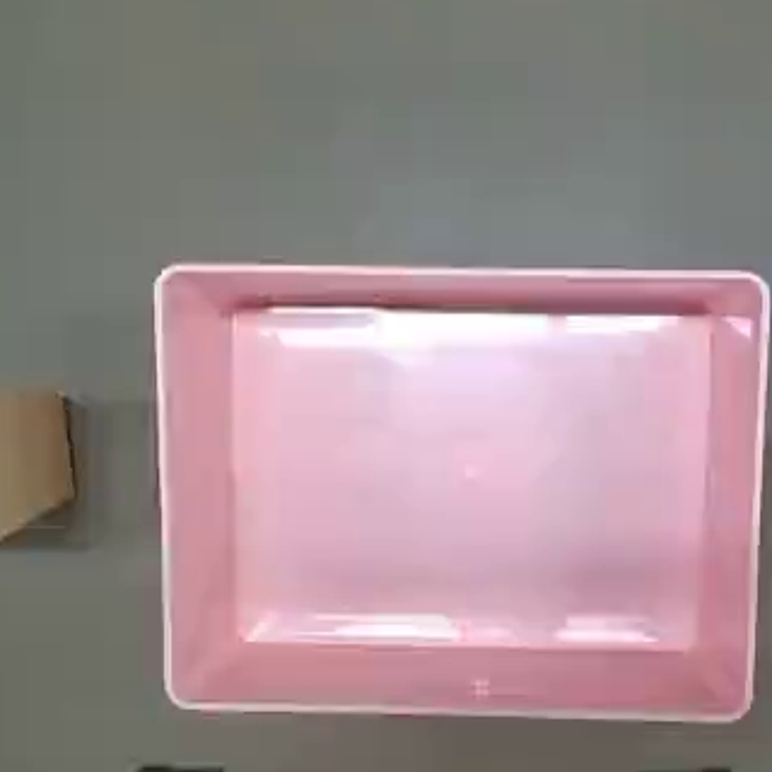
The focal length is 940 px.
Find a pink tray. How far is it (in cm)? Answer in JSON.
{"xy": [459, 488], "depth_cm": 59.4}
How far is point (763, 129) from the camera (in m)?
0.566
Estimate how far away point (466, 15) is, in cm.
56.2
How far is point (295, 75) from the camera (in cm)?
56.8
